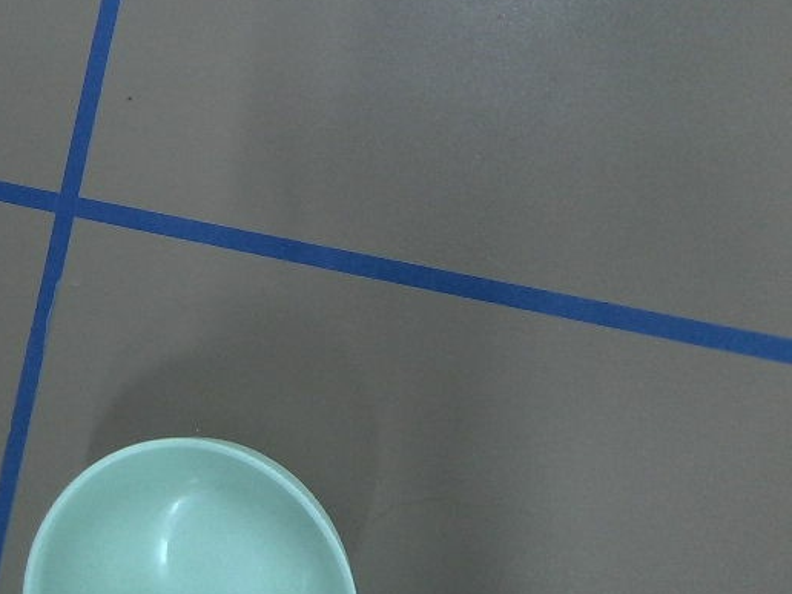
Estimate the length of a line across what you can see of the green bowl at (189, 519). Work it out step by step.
Physical span ≈ 11.5 cm
Opposite edges: (43, 520), (329, 520)
Apparent span = 329 - 43 = 286 px
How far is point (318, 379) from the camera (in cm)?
32.2
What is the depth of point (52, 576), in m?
0.290
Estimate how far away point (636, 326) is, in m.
0.300
